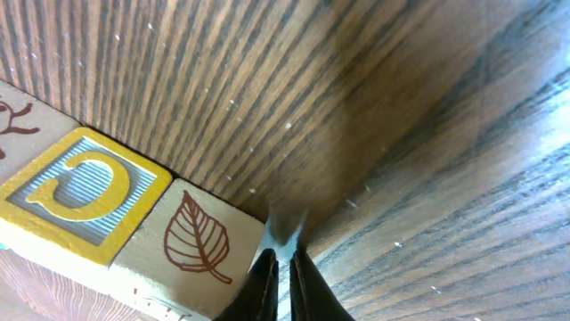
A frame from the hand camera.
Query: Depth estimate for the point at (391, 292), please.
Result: 9.4 cm.
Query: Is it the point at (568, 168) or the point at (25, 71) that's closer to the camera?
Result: The point at (568, 168).
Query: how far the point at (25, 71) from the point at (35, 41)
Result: 1.4 cm.
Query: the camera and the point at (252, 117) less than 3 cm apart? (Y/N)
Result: N.
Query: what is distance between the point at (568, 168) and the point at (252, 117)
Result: 5.8 cm.
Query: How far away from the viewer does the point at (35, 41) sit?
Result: 6.7 cm.
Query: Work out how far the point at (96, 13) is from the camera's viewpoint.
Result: 5.7 cm.
